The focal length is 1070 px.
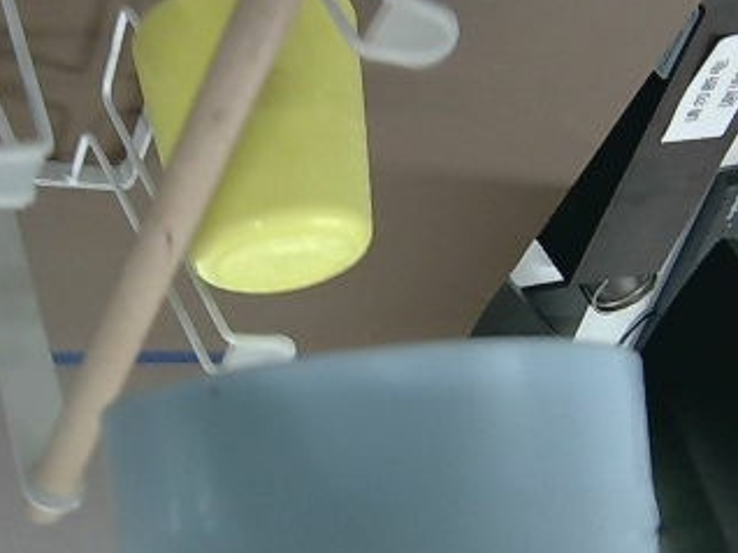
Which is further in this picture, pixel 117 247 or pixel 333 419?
pixel 117 247

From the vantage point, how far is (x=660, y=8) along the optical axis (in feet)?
1.76

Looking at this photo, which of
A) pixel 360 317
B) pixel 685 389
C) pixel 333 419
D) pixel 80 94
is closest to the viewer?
pixel 333 419

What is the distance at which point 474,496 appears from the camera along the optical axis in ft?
0.35

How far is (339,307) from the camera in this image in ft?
2.03

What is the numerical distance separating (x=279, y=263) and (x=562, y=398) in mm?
215

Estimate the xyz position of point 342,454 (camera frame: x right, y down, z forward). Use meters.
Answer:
(-0.003, 0.018, 0.107)

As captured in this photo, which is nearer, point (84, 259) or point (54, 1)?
point (54, 1)

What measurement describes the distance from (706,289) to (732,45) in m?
0.15

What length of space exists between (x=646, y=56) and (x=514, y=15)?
9.4 centimetres

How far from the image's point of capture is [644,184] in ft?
2.31

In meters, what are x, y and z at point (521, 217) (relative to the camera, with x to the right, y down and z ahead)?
(0.087, -0.034, 0.620)

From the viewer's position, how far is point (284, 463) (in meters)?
0.11

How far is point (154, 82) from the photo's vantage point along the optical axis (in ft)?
1.09

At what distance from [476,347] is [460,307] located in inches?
21.88

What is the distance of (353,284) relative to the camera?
0.61 metres

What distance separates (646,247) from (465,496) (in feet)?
2.23

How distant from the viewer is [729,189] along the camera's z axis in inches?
33.02

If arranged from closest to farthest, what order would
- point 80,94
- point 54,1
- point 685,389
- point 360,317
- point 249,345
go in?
point 249,345, point 54,1, point 80,94, point 360,317, point 685,389

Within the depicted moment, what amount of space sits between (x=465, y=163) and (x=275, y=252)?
0.886ft

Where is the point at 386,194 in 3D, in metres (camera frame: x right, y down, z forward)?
(0.009, -0.043, 0.562)

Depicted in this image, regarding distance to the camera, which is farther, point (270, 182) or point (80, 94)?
point (80, 94)

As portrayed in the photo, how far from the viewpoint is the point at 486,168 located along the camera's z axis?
0.58m
